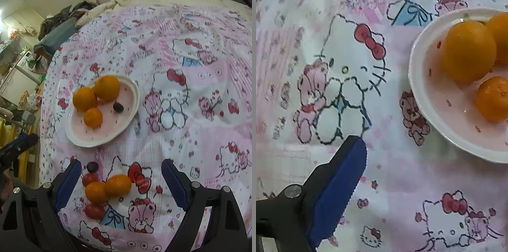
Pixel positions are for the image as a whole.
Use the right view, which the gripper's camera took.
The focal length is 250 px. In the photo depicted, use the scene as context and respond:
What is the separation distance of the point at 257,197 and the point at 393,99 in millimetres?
193

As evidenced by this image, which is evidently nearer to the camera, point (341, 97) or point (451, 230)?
point (451, 230)

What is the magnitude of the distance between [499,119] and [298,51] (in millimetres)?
227

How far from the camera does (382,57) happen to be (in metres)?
0.252

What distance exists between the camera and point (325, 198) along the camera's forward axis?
0.084 m

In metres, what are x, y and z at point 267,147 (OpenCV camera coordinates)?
(-0.122, 0.028, 0.246)

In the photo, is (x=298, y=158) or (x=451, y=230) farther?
(x=298, y=158)

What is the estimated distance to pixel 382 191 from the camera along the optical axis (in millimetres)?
209

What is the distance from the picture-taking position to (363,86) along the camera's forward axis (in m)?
0.228

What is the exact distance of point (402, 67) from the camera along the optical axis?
0.826 feet

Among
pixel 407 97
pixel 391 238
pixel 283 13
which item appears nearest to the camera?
pixel 391 238

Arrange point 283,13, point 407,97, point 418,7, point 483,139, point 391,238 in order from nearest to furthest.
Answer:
point 391,238 < point 483,139 < point 407,97 < point 418,7 < point 283,13

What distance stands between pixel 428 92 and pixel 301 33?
16.5 centimetres

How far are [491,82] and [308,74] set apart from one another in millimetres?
184

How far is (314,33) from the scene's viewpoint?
26.4 centimetres

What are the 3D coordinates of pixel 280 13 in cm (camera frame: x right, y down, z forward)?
(-15.1, -14.2, 30.3)

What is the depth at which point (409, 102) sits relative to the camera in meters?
0.242

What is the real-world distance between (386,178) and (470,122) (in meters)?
0.099

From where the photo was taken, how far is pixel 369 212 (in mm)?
201

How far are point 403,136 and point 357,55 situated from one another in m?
0.089

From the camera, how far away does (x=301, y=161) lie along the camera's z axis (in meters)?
0.221

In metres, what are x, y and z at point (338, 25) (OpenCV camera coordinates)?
(-0.051, -0.103, 0.251)

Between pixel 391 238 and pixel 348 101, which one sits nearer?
pixel 391 238
